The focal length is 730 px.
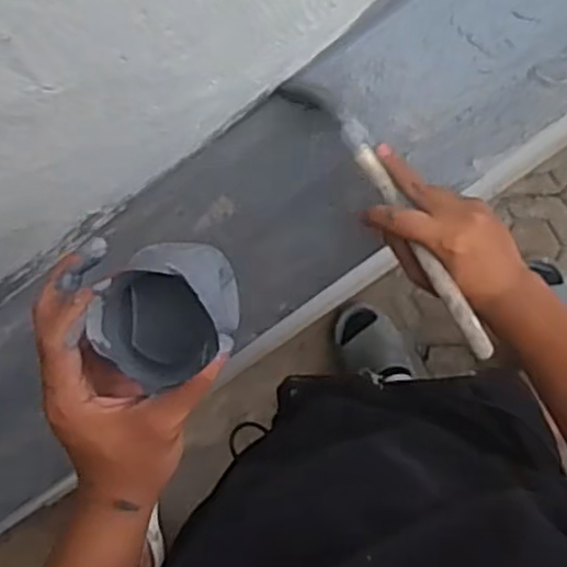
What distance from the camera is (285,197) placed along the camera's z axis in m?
0.659

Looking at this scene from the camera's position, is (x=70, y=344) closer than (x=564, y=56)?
Yes

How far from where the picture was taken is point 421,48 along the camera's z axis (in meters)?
0.612

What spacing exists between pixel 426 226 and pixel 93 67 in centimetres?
25.5

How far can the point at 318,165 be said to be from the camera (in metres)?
0.652

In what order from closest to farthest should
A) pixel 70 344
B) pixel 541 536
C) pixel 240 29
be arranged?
pixel 541 536, pixel 70 344, pixel 240 29

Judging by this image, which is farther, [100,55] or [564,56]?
[564,56]

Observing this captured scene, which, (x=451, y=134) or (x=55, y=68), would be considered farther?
(x=451, y=134)

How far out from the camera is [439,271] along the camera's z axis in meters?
0.530

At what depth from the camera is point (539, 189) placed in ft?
4.482

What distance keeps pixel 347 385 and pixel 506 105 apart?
0.280m

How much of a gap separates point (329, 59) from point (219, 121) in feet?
0.344

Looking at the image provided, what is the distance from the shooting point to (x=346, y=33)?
573 mm

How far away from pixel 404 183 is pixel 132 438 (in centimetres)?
27.6

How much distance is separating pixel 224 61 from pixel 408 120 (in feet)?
0.687

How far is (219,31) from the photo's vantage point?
436 millimetres

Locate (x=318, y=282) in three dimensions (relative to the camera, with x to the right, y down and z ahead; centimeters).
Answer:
(3.3, -0.1, 68.0)

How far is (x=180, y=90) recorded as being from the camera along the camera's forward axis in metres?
0.482

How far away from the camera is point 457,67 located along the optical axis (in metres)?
0.615

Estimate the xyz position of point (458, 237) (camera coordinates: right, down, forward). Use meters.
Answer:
(0.127, -0.033, 0.522)

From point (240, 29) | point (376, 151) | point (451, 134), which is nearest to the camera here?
point (240, 29)

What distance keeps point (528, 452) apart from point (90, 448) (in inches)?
15.01

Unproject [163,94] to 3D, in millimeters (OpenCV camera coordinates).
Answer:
(-76, -120, 472)
